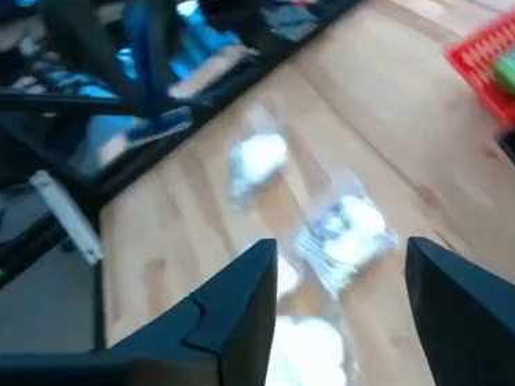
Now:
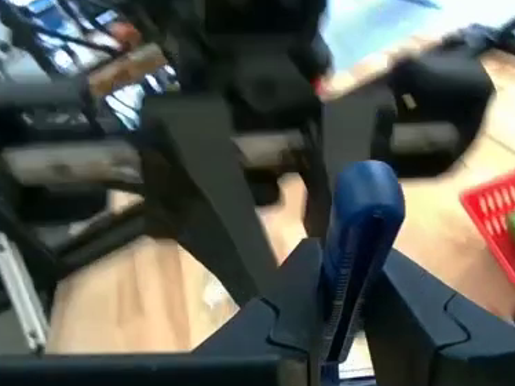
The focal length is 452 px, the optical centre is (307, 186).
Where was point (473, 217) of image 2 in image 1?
[459, 70]
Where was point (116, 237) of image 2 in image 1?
[142, 162]
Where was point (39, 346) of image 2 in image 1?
[98, 260]
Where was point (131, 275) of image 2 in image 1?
[163, 187]
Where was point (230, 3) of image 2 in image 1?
out of view
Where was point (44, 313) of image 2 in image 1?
[96, 233]
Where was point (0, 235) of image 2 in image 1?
[41, 172]
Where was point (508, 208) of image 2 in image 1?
[491, 57]
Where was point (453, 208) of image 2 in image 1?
[442, 69]
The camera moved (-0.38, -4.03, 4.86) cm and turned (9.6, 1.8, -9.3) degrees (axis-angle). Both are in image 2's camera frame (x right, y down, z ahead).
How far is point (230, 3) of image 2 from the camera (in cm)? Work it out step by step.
Match in image 1: out of view, so can't triangulate
Depth ≈ 15.9 cm
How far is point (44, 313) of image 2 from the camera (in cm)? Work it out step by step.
Match in image 1: (96, 233)
Lens distortion: small
Without the rotation = (96, 233) rotated by (-9.6, -1.8, 9.3) degrees = (61, 275)
Parallax in y = 275 − 313 = -38 px
Pixels from centre = 275 − 186 = 89 px
Depth = (focal length × move down − pixels from centre × move ahead) ÷ parallax = (452 × (-4.03) − 89 × 4.86) ÷ (-38) = (-1821.56 − 432.54) ÷ (-38) = -2254.1 ÷ (-38) = 59.3 cm
